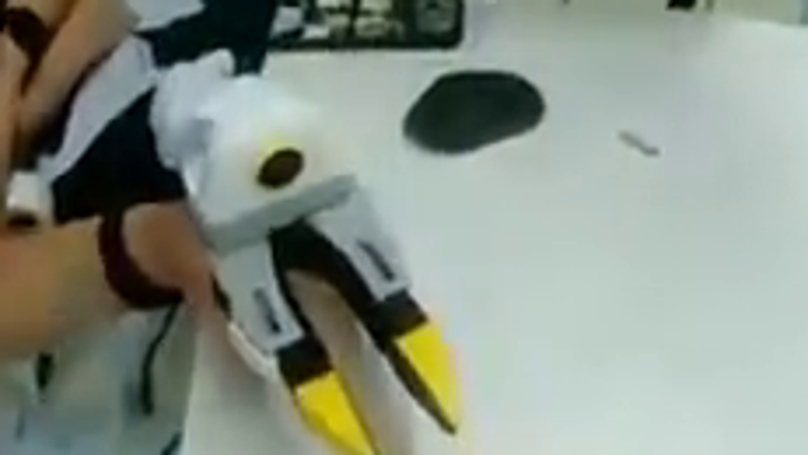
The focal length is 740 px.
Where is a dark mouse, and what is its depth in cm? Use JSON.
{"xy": [470, 110], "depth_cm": 51.0}
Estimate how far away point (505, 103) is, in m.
0.520
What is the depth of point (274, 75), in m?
0.541
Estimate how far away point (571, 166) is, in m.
0.501
